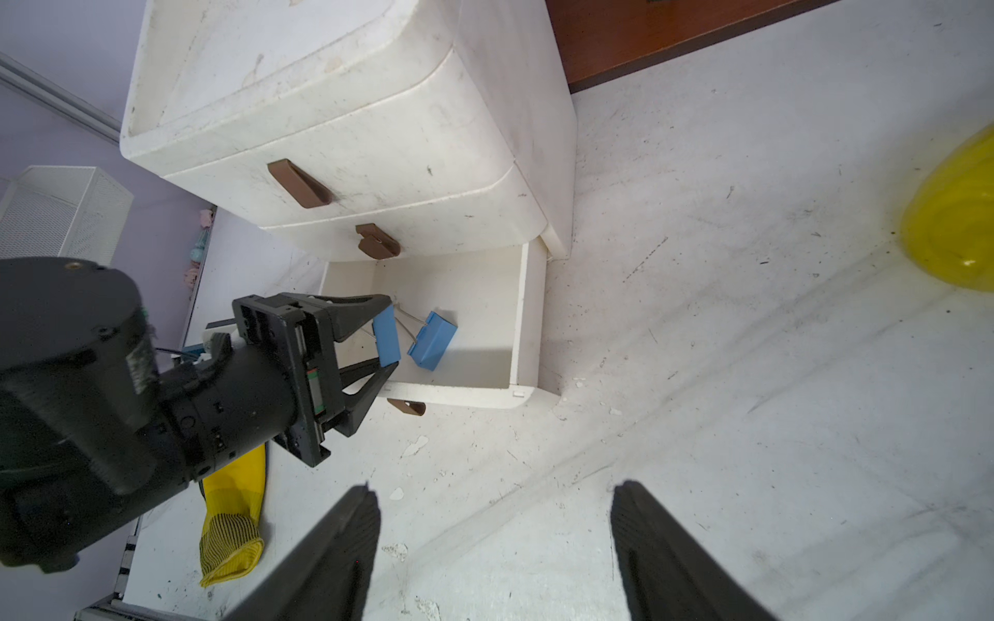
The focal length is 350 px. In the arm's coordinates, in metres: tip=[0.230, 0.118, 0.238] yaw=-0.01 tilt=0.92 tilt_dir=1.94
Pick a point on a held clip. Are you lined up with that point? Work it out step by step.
Held clip: pixel (386, 336)
Spot straight below the gripper: (611, 468)
Error right in the image ~ -0.160 m
Error up in the image ~ 0.095 m
Image right, in the arm's axes = (cos(yaw), sin(yaw)) = (cos(-0.01), sin(-0.01)) = (1.000, -0.010)
Image up, in the arm's axes = (-sin(yaw), cos(yaw)) = (0.010, 1.000)
Move = error right * image right + error up * image up = -0.160 * (1.000, -0.010) + 0.095 * (0.010, 1.000) = (-0.159, 0.097) m
Goal = tip + move = (0.230, 0.118) + (-0.159, 0.097) = (0.071, 0.215) m
Distance to move = sqrt((-0.159)**2 + 0.097**2) = 0.186 m
Lined up (within 0.02 m)? 0.186 >= 0.02, so no
